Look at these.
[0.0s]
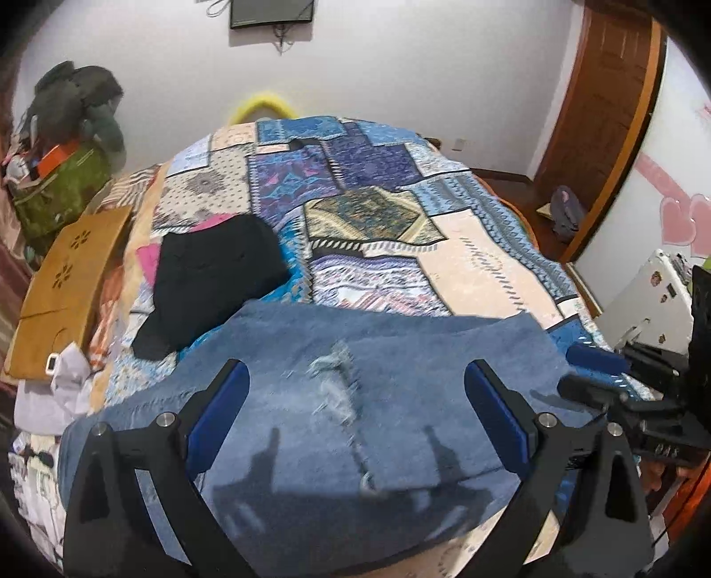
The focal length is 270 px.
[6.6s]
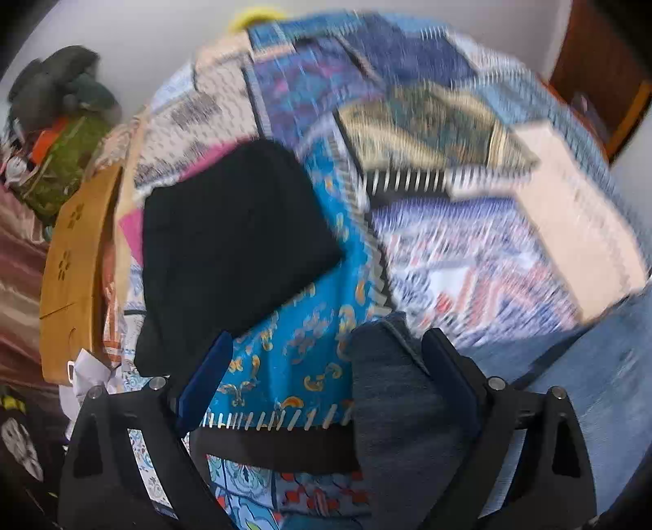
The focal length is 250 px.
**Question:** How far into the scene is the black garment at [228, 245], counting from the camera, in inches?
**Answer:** It's about 8.6 in away.

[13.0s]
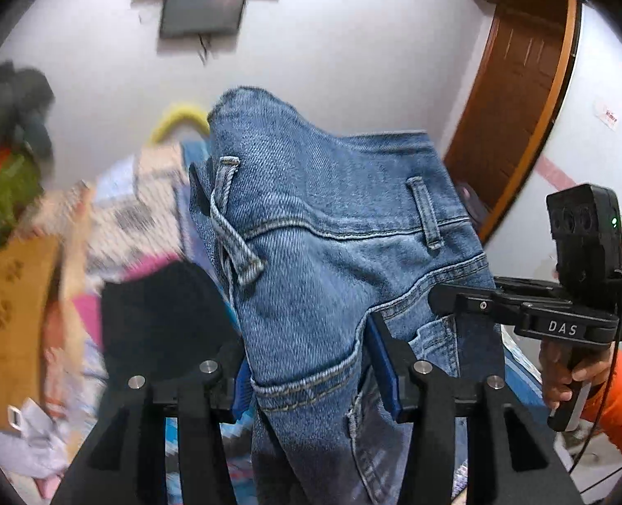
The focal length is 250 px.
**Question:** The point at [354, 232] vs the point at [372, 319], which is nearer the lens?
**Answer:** It's the point at [372, 319].

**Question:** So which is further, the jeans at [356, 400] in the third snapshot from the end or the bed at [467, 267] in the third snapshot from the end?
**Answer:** My answer is the bed.

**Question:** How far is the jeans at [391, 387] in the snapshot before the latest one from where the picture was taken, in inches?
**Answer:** The camera is 3.8 in from the jeans at [391, 387] in the snapshot before the latest one.

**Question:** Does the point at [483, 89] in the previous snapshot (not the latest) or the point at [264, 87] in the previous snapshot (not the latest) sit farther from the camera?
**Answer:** The point at [264, 87] in the previous snapshot (not the latest) is more distant.

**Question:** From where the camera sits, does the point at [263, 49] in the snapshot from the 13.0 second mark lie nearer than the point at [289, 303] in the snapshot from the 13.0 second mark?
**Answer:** no

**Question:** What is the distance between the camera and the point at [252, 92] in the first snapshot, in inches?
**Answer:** Roughly 42.9 in from the viewpoint.

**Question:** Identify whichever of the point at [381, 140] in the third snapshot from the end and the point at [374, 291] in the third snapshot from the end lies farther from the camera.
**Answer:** The point at [381, 140] in the third snapshot from the end sits farther back.

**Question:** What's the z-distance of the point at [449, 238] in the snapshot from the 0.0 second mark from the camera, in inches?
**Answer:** Somewhere near 17.9 in.

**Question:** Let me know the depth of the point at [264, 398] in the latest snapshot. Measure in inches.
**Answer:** The camera is 3.1 in from the point at [264, 398] in the latest snapshot.

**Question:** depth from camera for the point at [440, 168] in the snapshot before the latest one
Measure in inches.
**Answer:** Maybe 7.9 in.

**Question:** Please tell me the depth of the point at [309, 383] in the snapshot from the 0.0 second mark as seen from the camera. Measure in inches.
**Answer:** Close to 8.1 in.

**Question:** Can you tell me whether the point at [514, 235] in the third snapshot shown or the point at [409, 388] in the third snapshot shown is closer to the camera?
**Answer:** The point at [409, 388] in the third snapshot shown is nearer the lens.

